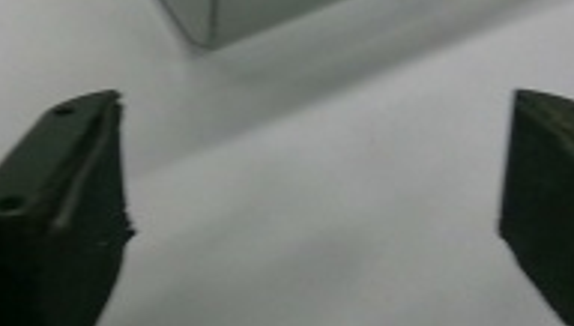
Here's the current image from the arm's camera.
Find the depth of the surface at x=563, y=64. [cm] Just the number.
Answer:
16.5
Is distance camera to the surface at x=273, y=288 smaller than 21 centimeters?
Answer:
yes
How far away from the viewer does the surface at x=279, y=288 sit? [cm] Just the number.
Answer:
12.9
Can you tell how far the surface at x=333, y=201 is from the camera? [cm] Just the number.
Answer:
13.9
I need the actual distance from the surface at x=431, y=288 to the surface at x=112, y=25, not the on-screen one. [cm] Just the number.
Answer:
9.3
